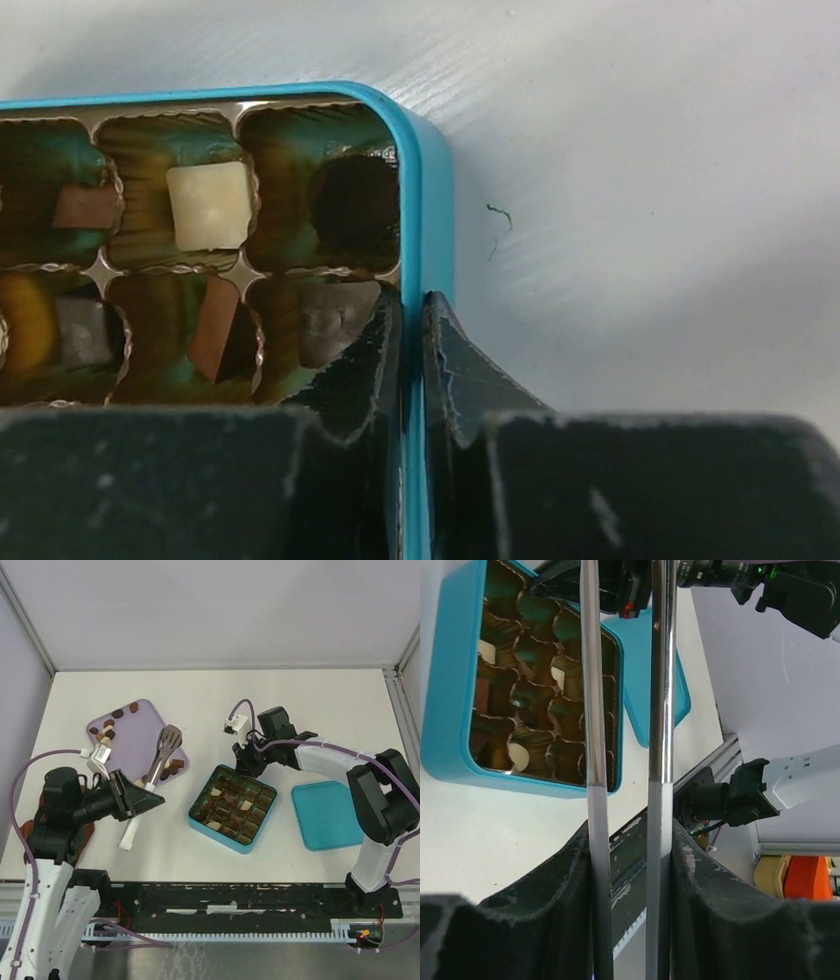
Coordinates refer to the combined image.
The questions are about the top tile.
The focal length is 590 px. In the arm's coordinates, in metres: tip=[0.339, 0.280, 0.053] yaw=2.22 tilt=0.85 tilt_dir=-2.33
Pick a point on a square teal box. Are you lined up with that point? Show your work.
Square teal box: at (431, 181)
Where the gripper would land, going straight down: (438, 281)
Gap right in the image ≈ 0.004 m
Gap up in the image ≈ 0.031 m
Image right, in the arm's axes = (cos(yaw), sin(yaw)) = (cos(2.22), sin(2.22)) = (-0.605, 0.797)
Image up, in the arm's axes = (-sin(yaw), cos(yaw)) = (-0.797, -0.605)
Move = gap right × image right + gap up × image up = 0.004 × (-0.605, 0.797) + 0.031 × (-0.797, -0.605) = (-0.027, -0.016) m
Goal = tip + move = (0.339, 0.280) + (-0.027, -0.016) = (0.312, 0.264) m
Length of the move = √((-0.027)² + (-0.016)²) = 0.031 m
Lined up (within 0.02 m)? 0.031 ≥ 0.02, so no
